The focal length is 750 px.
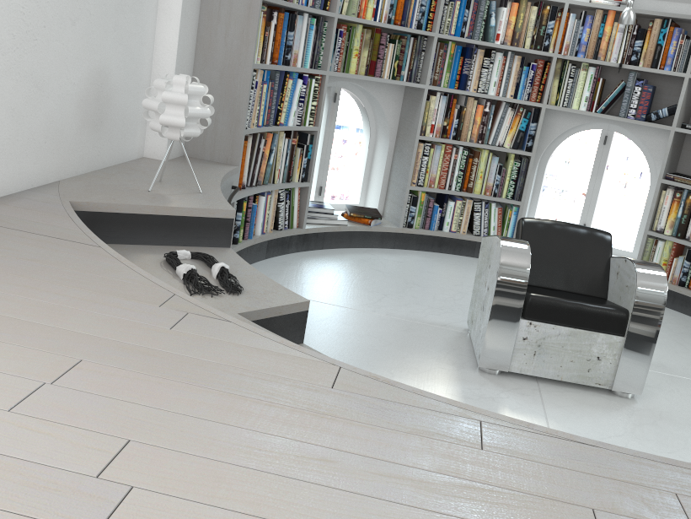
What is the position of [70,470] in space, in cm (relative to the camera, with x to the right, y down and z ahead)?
(-46, 35, 127)

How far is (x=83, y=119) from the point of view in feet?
11.0

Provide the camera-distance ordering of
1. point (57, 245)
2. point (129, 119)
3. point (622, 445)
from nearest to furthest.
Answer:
point (57, 245)
point (622, 445)
point (129, 119)

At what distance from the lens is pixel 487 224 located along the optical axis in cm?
598

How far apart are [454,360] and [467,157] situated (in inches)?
93.5

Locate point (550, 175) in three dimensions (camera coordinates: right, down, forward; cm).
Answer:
(813, -334, 2953)

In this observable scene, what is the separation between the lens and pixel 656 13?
529 centimetres

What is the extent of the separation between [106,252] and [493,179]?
13.1 ft

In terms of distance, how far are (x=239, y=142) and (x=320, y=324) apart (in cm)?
116

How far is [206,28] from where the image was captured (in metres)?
4.16

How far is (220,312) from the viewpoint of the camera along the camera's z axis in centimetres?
207

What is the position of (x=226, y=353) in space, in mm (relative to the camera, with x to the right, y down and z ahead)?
(-289, 227, 1821)

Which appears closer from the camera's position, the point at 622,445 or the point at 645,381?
the point at 622,445

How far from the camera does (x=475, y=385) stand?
3.61 m

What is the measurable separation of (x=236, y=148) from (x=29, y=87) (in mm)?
1544

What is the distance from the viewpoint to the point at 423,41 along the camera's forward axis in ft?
18.0

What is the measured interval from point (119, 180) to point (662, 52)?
13.1 ft

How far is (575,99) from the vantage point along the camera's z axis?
223 inches

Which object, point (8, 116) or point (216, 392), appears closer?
point (216, 392)

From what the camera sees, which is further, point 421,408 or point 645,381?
point 645,381

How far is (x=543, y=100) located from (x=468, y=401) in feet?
10.0

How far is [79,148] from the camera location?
3.38 meters

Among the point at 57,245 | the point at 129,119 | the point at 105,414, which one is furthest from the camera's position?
the point at 129,119
